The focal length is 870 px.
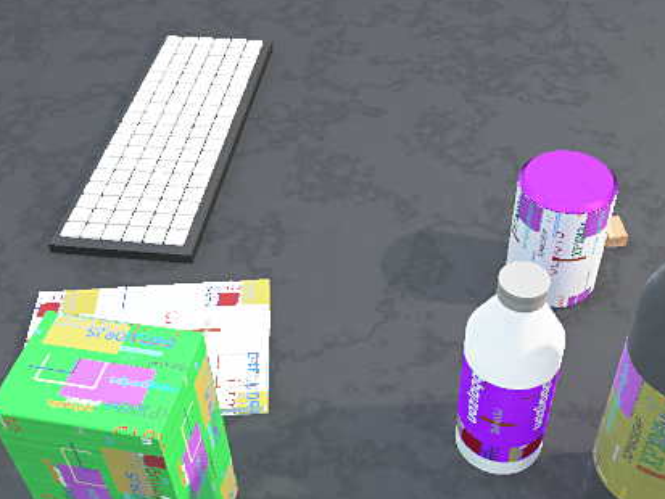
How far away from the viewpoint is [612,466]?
524 mm

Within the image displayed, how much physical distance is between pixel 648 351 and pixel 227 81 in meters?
0.607

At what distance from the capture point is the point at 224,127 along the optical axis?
87.8 cm

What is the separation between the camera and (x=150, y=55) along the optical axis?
101.5 cm

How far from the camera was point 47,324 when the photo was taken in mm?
490

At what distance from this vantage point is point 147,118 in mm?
893

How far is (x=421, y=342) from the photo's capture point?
68.5 centimetres

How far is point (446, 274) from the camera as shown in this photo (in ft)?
2.420

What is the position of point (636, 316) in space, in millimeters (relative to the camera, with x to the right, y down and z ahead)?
(164, 36, 464)

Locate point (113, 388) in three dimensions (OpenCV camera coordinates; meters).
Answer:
(-0.115, 0.073, 0.455)

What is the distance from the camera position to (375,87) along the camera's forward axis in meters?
0.948

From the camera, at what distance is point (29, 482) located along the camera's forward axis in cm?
49.5

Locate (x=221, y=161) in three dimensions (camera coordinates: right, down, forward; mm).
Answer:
(-107, -85, 841)

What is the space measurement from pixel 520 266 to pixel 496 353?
0.054 meters
